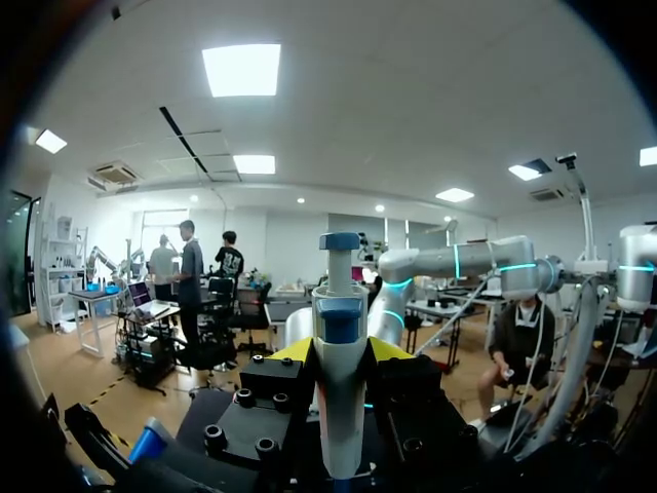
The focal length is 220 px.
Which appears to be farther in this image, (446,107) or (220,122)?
(220,122)

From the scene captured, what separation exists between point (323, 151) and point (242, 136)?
1.059 meters

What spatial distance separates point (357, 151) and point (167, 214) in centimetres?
498.9

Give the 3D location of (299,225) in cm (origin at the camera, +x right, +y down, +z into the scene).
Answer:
(-97.9, -78.3, 530.6)

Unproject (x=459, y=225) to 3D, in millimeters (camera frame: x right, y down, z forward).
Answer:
(3565, -937, 5719)

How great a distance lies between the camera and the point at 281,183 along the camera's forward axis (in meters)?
3.631

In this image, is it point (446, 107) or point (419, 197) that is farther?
point (419, 197)

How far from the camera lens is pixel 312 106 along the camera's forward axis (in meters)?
1.673

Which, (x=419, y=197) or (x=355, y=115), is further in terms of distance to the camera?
(x=419, y=197)

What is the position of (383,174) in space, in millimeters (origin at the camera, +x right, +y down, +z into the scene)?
(719, -1340, 3298)

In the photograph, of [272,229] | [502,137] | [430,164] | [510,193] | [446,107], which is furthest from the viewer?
[272,229]

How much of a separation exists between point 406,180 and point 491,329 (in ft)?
9.128

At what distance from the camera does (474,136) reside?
1.851 meters

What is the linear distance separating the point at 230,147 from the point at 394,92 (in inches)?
79.30

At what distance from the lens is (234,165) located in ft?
9.194

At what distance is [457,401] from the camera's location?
1.448 meters

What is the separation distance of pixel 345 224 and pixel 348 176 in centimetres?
230.5

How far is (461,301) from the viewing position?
3.072 metres

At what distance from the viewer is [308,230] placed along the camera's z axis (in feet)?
17.669

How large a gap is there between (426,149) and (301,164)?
1.772 metres

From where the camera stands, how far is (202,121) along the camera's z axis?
1.598m

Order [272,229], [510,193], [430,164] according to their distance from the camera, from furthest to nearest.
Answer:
1. [272,229]
2. [510,193]
3. [430,164]

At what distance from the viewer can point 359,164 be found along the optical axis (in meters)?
2.992
